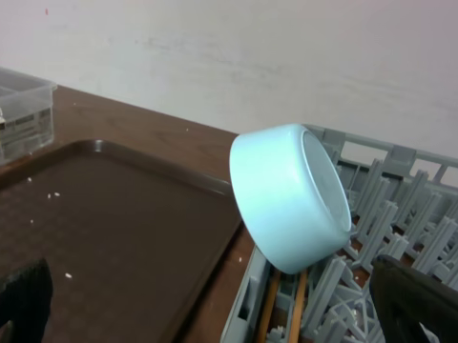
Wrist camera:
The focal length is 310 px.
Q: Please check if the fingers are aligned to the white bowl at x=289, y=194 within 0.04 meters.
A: no
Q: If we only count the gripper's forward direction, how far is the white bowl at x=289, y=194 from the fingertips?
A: 0.102 meters
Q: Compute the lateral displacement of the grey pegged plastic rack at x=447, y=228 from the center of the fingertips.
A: 0.219 meters right
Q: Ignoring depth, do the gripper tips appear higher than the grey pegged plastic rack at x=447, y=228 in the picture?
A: no
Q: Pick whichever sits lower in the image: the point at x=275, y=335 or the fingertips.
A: the point at x=275, y=335
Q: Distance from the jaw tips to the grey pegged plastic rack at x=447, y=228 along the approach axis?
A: 0.170 meters
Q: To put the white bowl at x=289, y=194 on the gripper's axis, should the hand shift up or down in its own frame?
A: down
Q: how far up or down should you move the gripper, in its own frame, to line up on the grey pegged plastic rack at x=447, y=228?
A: 0.099 meters down
